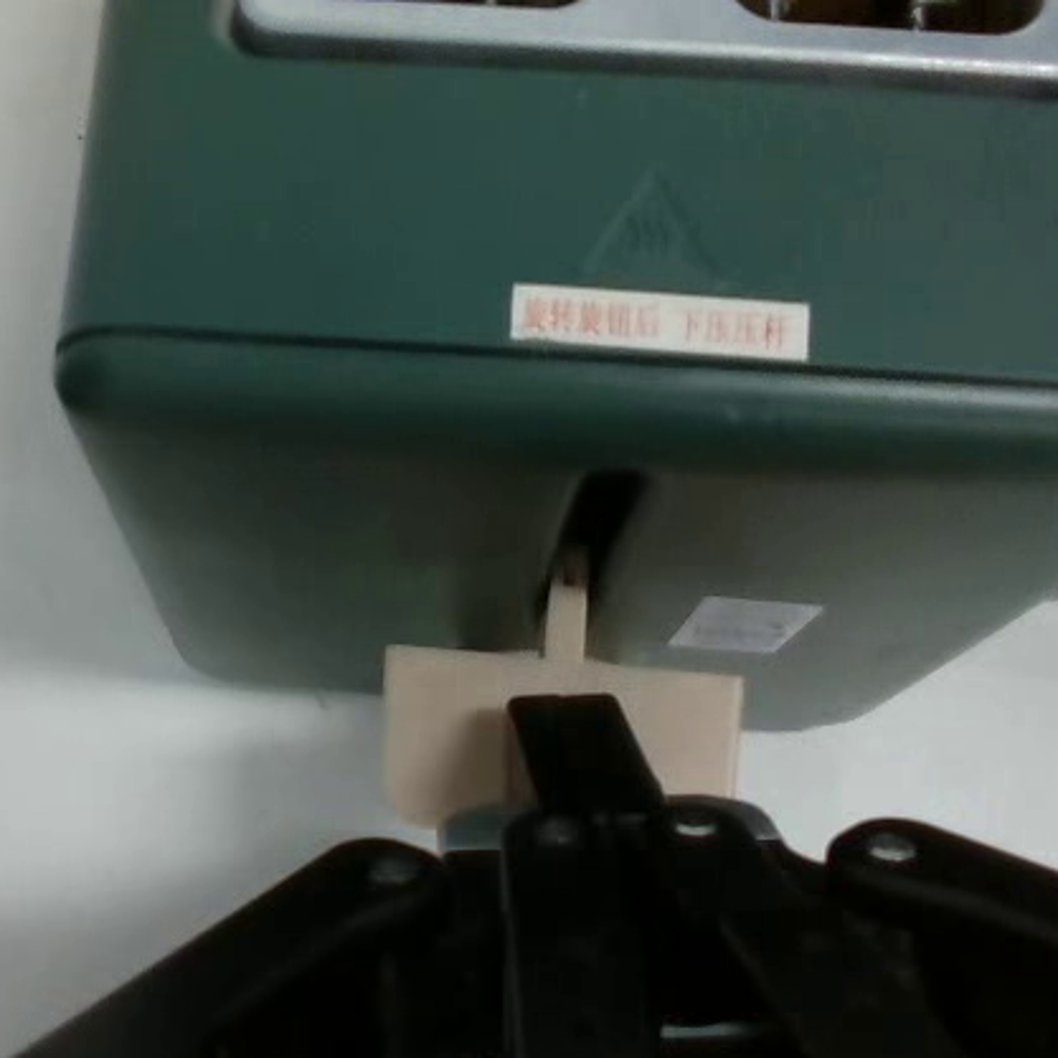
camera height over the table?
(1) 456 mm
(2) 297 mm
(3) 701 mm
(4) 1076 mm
(2) 297 mm
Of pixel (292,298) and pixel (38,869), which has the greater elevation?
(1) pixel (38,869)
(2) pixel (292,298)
(2) pixel (292,298)
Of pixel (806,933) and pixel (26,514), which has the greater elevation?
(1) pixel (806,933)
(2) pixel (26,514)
(1) pixel (806,933)
